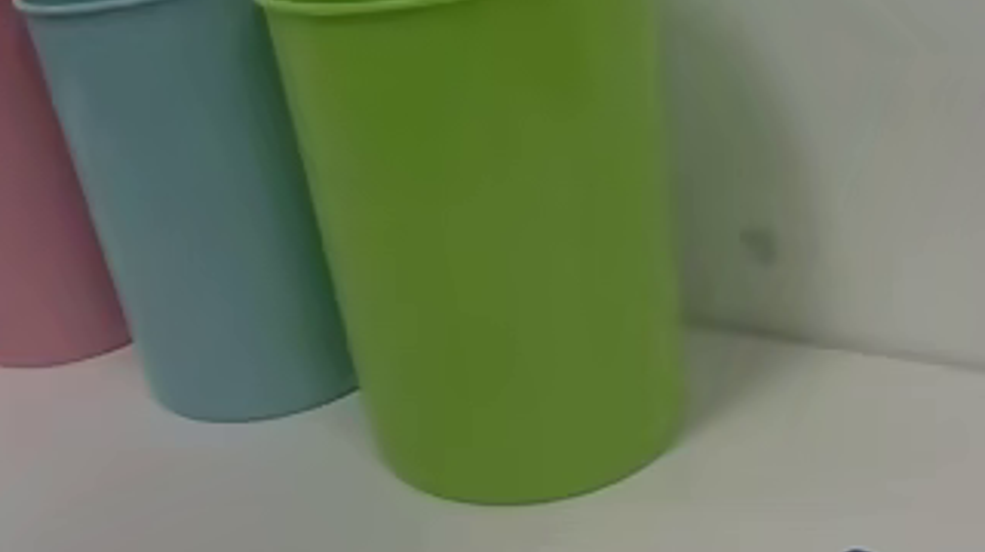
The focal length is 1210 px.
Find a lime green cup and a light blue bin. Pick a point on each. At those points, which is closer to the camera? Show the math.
Lime green cup: pixel (486, 161), depth ~ 44.9 cm
Light blue bin: pixel (167, 90), depth ~ 53.5 cm
Compare the depths: 44.9 < 53.5
Answer: lime green cup
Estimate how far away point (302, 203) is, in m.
0.573
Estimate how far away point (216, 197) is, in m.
0.561
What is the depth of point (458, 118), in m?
0.440
